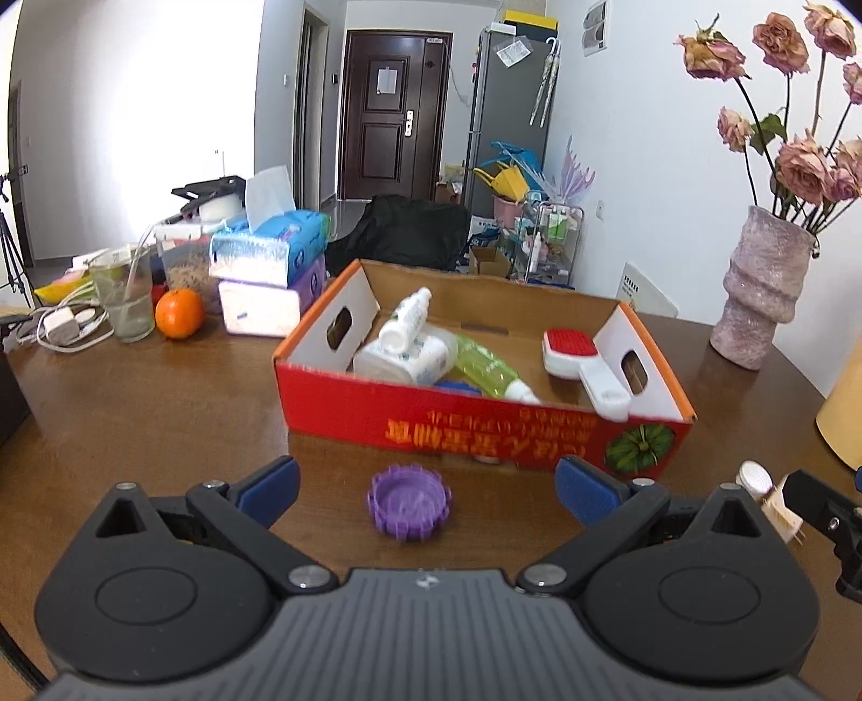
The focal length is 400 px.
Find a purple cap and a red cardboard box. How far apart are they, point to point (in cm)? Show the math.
Purple cap: at (408, 507), depth ≈ 25.9 cm
Red cardboard box: at (480, 426), depth ≈ 28.6 cm
Difference across the image ≈ 7.2 cm
Depth difference = 28.6 - 25.9 = 2.7 cm
Total distance = √(difference across the image² + depth difference²) = √(7.2² + 2.7²) = 7.7 cm
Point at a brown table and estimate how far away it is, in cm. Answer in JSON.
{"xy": [135, 410], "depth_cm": 31.1}
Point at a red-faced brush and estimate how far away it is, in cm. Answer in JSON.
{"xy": [572, 347], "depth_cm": 37.3}
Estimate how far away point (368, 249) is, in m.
1.678
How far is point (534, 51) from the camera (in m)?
2.181
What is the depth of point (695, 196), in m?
0.962
